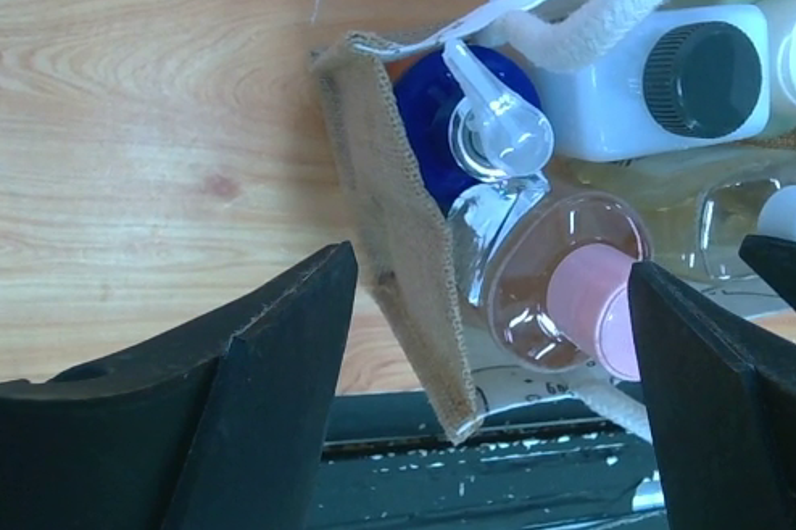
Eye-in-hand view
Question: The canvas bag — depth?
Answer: 14 centimeters

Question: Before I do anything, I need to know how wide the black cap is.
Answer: 4 centimeters

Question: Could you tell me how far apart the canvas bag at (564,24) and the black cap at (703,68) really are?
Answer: 7 centimeters

